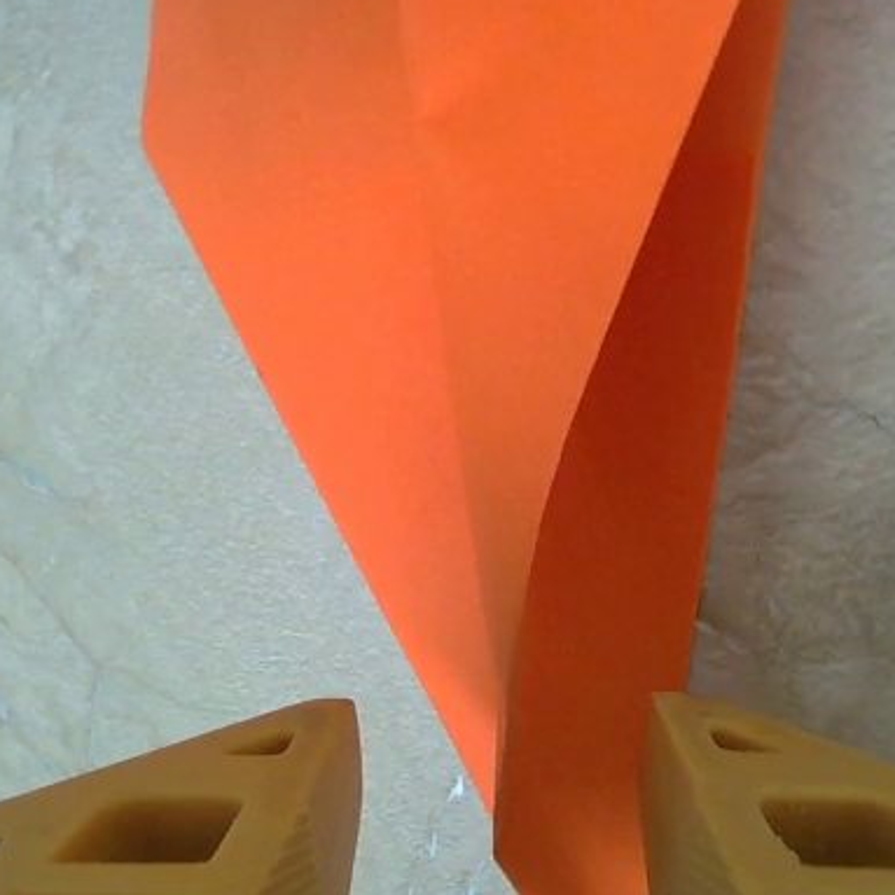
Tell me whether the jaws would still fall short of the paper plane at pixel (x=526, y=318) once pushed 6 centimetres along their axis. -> No.
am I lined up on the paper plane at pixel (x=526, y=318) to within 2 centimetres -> No.
